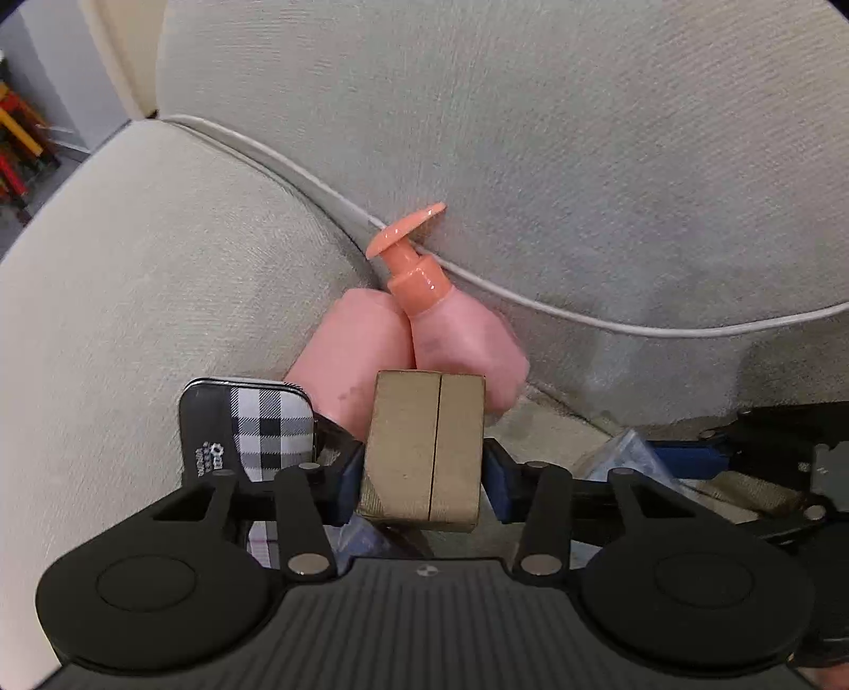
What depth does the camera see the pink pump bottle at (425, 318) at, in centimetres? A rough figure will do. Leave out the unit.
17
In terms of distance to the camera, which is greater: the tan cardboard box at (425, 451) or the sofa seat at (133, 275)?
sofa seat
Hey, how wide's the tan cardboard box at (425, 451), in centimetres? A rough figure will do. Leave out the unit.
4
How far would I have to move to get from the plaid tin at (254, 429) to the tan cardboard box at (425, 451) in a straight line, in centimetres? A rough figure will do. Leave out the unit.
7
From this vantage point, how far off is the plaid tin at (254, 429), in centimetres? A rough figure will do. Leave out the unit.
14
